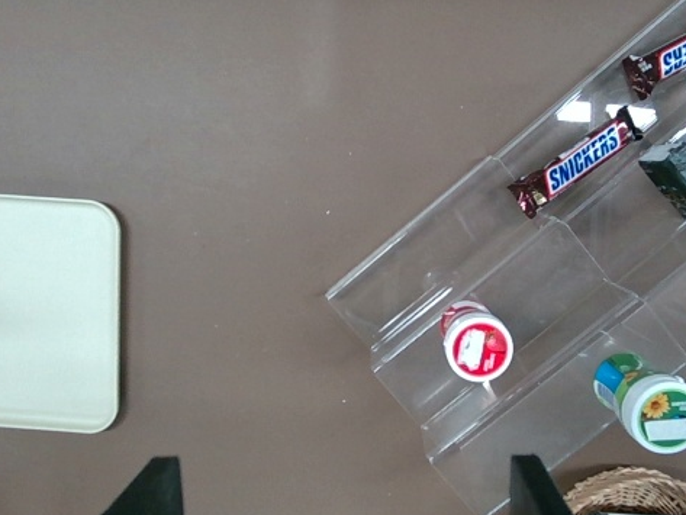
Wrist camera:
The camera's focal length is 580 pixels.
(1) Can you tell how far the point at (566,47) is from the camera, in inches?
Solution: roughly 22.0 inches
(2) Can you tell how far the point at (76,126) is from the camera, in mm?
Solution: roughly 621 millimeters
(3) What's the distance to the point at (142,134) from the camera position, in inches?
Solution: roughly 24.1 inches
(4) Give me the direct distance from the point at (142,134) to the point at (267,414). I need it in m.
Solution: roughly 0.322 meters
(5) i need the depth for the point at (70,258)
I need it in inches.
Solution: roughly 24.9 inches
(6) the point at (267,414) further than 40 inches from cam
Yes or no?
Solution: no
